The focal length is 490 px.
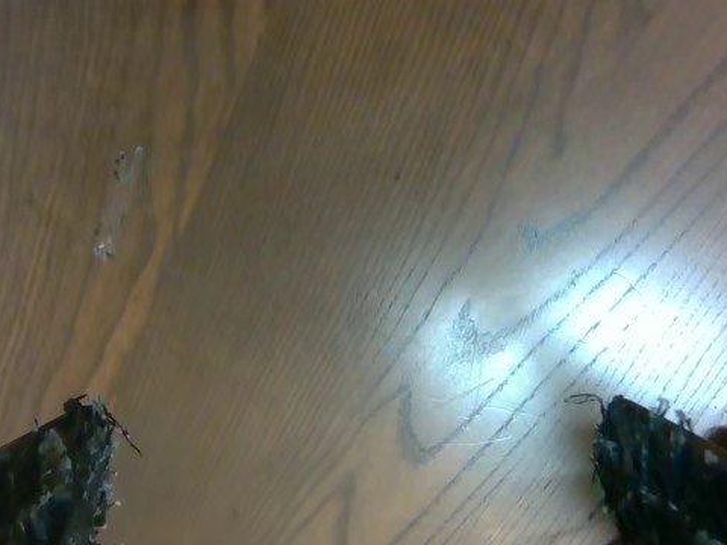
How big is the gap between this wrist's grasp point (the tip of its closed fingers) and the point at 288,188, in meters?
0.22

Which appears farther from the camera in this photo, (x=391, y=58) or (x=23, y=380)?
(x=23, y=380)

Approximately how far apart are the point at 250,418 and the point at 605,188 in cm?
27.6

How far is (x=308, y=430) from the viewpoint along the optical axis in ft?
1.16

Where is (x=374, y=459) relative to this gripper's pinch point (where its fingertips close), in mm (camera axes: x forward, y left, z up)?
(262, -12, -101)

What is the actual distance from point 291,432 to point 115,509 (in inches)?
6.82

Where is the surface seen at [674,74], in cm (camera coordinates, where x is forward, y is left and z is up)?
(26.3, -16.4, 10.4)

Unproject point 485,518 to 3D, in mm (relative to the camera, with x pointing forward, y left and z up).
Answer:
(369, -91, -184)

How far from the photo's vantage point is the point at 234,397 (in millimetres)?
347

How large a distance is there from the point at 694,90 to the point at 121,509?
1.601 ft

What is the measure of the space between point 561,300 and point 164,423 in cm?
29.0

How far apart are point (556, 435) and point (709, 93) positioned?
22.6 centimetres

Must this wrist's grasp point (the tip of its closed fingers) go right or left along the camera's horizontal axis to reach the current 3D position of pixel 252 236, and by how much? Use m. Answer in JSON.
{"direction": "left", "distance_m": 0.066}

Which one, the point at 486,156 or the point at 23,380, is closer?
the point at 486,156

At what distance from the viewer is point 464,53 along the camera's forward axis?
0.869ft

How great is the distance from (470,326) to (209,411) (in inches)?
7.66

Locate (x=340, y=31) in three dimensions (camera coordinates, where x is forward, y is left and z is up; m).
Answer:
(0.264, 0.013, 0.131)

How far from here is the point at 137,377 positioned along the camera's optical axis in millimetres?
346

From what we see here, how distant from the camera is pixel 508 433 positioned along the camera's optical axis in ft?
1.13

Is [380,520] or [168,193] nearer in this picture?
[168,193]

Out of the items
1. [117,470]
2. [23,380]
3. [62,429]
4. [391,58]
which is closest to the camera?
[62,429]

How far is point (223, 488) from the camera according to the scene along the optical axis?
375 mm

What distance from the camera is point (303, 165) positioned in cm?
28.9

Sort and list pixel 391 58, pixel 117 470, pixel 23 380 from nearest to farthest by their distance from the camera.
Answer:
pixel 391 58 → pixel 23 380 → pixel 117 470

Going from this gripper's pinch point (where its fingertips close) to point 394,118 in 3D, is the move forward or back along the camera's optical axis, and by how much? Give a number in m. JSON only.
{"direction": "forward", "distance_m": 0.183}

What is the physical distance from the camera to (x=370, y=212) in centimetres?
29.7

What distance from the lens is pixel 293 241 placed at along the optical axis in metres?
0.30
